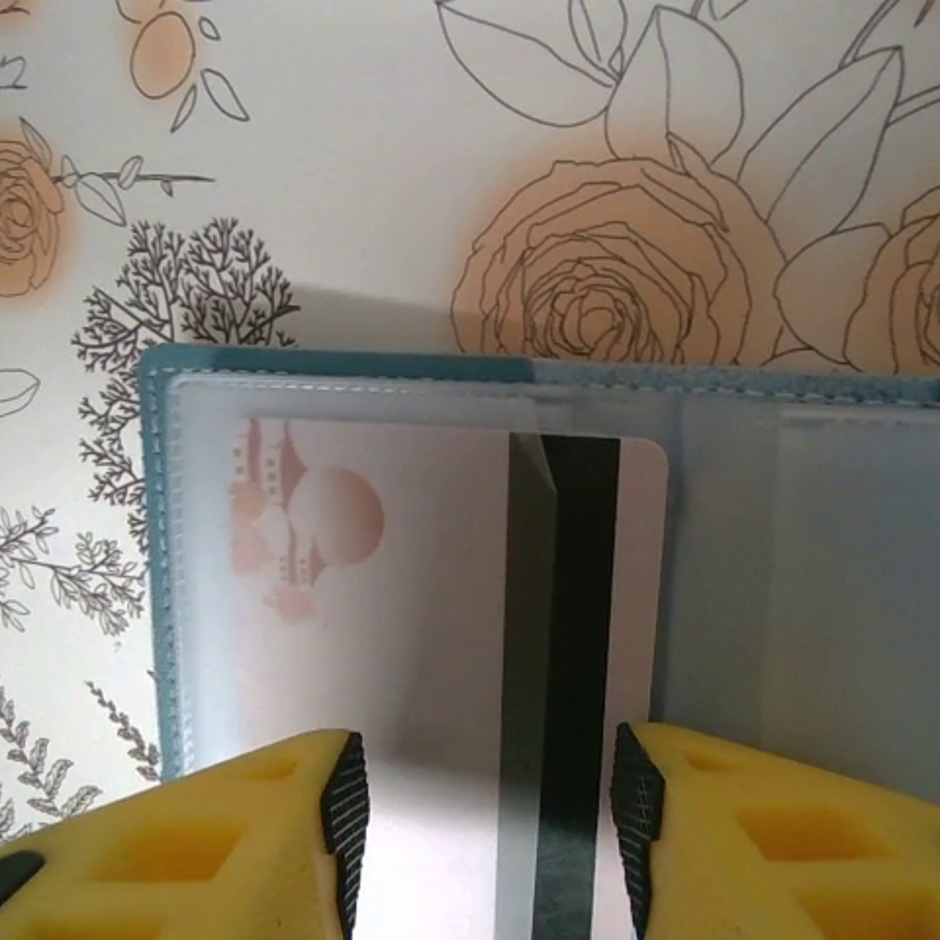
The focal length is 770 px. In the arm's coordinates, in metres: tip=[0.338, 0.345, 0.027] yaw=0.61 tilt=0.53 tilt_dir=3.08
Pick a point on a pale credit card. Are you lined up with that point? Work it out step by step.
Pale credit card: at (420, 588)
Where the gripper would land: (501, 751)
Error right in the picture ~ -0.010 m
Error up in the picture ~ 0.020 m
Picture right, in the arm's axes = (cos(yaw), sin(yaw)) = (cos(0.61), sin(0.61)) = (0.820, 0.573)
Picture up, in the arm's axes = (-sin(yaw), cos(yaw)) = (-0.573, 0.820)
Move = error right * picture right + error up * picture up = -0.010 * (0.820, 0.573) + 0.020 * (-0.573, 0.820) = (-0.020, 0.011) m
Target = tip + move = (0.338, 0.345) + (-0.020, 0.011) = (0.318, 0.356) m
Distance to move = sqrt((-0.020)**2 + 0.011**2) = 0.023 m
Lined up (within 0.02 m)? 0.023 >= 0.02, so no
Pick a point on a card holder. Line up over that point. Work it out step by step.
Card holder: at (909, 627)
Where the gripper would land: (501, 751)
Error right in the picture ~ 0.044 m
Error up in the picture ~ 0.021 m
Picture right, in the arm's axes = (cos(yaw), sin(yaw)) = (cos(0.61), sin(0.61)) = (0.820, 0.573)
Picture up, in the arm's axes = (-sin(yaw), cos(yaw)) = (-0.573, 0.820)
Move = error right * picture right + error up * picture up = 0.044 * (0.820, 0.573) + 0.021 * (-0.573, 0.820) = (0.024, 0.042) m
Target = tip + move = (0.338, 0.345) + (0.024, 0.042) = (0.362, 0.387) m
Distance to move = sqrt(0.024**2 + 0.042**2) = 0.048 m
Already lined up (within 0.02 m)? 0.048 >= 0.02, so no
